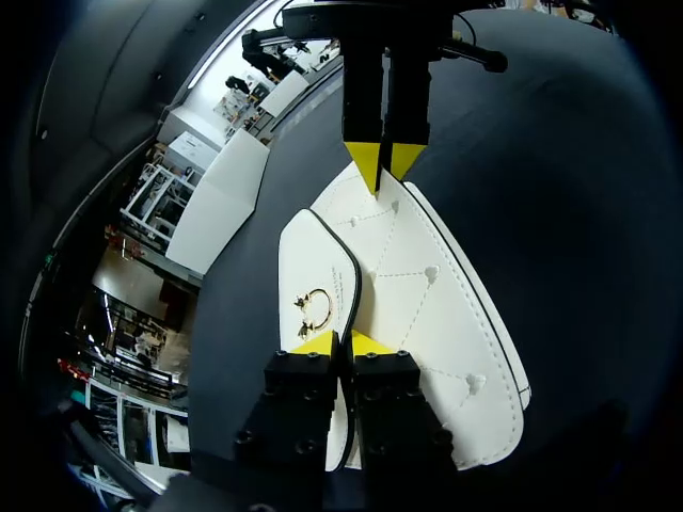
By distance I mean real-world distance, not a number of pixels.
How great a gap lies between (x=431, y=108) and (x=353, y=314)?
0.271 meters

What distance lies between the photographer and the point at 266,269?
1.065 ft

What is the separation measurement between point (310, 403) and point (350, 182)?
0.522 feet

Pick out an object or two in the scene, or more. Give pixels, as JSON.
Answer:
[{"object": "gold ring clasp", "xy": [315, 309]}]

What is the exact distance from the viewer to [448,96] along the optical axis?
0.217 metres

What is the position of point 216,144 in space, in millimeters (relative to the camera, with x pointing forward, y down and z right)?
(4494, -2723, -3090)

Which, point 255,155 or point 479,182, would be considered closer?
point 479,182

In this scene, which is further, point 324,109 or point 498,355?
point 324,109

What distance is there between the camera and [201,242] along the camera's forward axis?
52.2 centimetres

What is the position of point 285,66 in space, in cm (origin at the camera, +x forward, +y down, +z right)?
(330.3, -381.7, -112.8)

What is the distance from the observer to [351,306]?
122 millimetres

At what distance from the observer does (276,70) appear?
3380 millimetres

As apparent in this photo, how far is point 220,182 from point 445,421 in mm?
539

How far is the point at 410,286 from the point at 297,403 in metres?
0.073

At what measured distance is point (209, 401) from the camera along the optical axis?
289mm

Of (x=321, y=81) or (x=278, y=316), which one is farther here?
(x=321, y=81)

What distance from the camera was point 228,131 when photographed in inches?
184.32

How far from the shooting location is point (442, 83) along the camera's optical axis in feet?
0.781
